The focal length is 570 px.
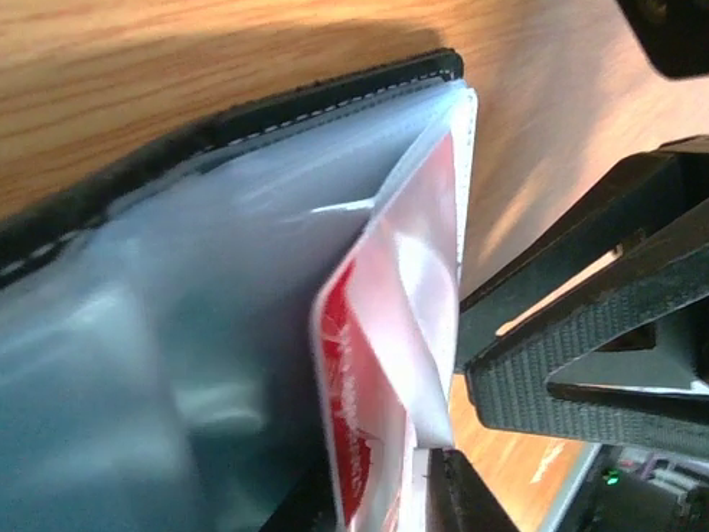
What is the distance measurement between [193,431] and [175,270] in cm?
2.5

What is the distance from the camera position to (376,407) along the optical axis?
0.286ft

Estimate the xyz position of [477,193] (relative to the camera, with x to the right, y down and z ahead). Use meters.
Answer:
(0.031, -0.018, 0.139)

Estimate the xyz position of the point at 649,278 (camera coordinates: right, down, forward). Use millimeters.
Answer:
(56, 2, 103)

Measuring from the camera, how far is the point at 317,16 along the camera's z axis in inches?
3.21

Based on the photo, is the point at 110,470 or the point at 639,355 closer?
the point at 110,470

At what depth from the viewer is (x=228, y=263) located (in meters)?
0.073

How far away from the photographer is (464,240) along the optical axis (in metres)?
0.141

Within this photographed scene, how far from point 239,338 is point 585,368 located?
103 millimetres

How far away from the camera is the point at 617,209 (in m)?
0.140

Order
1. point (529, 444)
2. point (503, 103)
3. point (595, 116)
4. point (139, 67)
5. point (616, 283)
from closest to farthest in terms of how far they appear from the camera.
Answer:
point (139, 67) < point (616, 283) < point (503, 103) < point (595, 116) < point (529, 444)

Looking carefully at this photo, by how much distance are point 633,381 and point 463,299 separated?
5.4 centimetres

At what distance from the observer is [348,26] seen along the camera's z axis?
3.42 inches

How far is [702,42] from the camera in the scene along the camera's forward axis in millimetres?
123

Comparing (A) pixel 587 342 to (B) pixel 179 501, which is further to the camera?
(A) pixel 587 342

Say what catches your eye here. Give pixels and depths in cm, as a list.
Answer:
- red card (349, 430): 8.1 cm
- holder (219, 134): 7.2 cm

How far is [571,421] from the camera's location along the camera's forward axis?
0.113 meters

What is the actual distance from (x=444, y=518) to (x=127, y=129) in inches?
2.40
